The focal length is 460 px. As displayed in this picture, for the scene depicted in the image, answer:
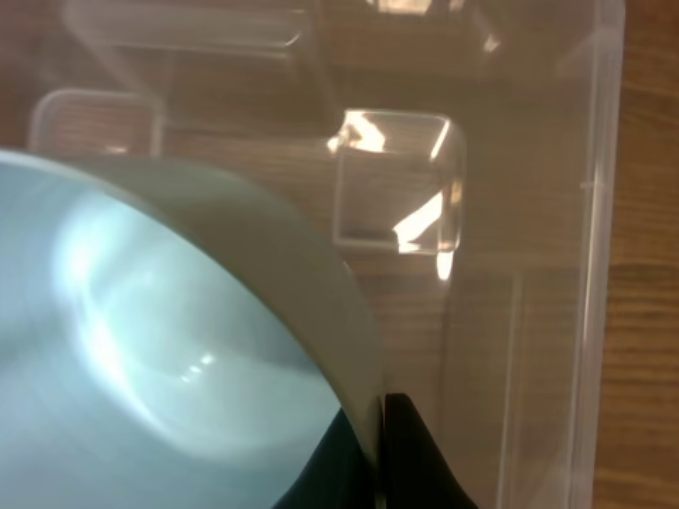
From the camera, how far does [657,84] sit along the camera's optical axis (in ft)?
0.826

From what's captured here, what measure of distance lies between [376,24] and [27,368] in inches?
9.33

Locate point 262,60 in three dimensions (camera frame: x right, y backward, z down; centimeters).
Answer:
(-4.4, -26.7, -11.2)

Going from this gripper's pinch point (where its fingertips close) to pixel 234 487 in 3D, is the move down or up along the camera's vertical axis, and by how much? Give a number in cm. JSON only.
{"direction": "down", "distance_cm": 3.1}

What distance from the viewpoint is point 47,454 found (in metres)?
0.130

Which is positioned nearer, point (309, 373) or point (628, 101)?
point (309, 373)

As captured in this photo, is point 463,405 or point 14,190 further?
point 463,405

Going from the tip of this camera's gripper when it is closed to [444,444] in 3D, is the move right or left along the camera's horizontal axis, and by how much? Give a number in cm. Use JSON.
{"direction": "right", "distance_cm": 5.4}

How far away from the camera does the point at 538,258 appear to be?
25.5 centimetres

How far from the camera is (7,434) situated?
12.7 cm

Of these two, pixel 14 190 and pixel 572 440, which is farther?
pixel 572 440

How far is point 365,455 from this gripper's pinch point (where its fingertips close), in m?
0.023

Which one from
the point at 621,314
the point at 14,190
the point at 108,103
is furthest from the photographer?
the point at 108,103

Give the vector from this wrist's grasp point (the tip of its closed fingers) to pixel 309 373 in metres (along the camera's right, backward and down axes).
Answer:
(-0.015, -0.032, -0.002)

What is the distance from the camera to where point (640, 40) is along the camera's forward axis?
0.253m

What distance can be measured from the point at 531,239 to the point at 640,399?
0.366 ft

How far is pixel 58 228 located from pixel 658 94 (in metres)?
0.301

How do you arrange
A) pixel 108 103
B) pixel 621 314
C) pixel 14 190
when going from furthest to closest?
1. pixel 108 103
2. pixel 621 314
3. pixel 14 190

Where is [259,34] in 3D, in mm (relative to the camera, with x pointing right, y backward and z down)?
(-46, -268, -127)

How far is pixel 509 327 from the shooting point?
256 mm

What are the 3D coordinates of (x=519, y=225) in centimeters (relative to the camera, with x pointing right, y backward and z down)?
(10.4, -25.6, -1.7)

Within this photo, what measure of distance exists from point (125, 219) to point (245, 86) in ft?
0.547

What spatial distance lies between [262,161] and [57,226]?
0.153 metres

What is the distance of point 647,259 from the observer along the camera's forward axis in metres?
0.251

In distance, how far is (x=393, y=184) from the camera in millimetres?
260

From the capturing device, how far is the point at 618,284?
0.827ft

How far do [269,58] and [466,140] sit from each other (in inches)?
4.84
